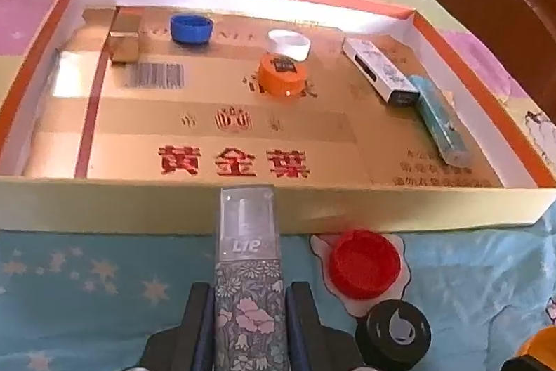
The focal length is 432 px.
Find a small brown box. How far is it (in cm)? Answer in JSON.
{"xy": [125, 42], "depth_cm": 24.3}
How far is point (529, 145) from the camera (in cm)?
23.5
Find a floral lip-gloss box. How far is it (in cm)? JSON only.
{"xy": [251, 324], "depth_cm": 11.2}
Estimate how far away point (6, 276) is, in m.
0.148
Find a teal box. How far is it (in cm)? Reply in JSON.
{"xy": [442, 119], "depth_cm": 26.1}
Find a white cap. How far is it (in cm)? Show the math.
Location: (288, 44)
Endpoints: (267, 37), (309, 50)
Span in pixels = sqrt((309 - 267)^2 + (50 - 37)^2) = 44 px
Actual span: about 3.0 cm
Depth = focal length * actual span / span in pixels = 432 * 3.0 / 44 = 29.5 cm
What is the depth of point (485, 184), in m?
0.248
